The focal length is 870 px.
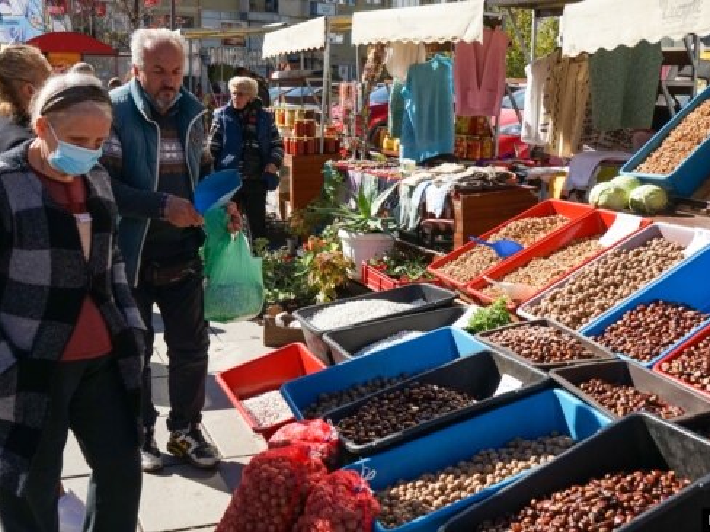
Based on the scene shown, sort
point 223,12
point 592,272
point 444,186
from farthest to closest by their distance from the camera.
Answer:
1. point 223,12
2. point 444,186
3. point 592,272

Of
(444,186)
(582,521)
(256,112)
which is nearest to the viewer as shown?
(582,521)

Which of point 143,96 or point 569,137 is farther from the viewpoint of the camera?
point 569,137

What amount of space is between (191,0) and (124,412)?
1949 inches

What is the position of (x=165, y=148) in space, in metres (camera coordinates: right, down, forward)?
(-0.79, -0.49, 3.66)

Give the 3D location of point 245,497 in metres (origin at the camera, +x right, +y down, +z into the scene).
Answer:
(-0.35, 0.74, 2.81)

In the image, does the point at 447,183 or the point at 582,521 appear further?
the point at 447,183

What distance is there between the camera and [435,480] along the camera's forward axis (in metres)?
2.96

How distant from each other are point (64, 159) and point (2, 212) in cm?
22

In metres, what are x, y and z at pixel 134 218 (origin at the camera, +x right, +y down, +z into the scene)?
(-0.89, -0.19, 3.57)

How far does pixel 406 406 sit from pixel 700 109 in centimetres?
294

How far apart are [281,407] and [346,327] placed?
19.9 inches

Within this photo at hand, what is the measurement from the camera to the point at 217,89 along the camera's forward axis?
86.7ft

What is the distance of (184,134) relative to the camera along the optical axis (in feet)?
12.1

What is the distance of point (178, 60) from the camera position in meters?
3.57

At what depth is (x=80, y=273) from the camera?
8.33ft

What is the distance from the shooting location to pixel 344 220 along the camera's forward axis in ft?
25.7

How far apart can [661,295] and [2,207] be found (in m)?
2.70

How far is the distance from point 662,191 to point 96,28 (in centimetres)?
2531

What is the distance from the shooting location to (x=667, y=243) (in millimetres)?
4231

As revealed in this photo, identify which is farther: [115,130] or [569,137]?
[569,137]

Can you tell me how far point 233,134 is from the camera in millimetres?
7941

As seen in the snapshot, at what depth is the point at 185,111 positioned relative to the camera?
12.1 feet
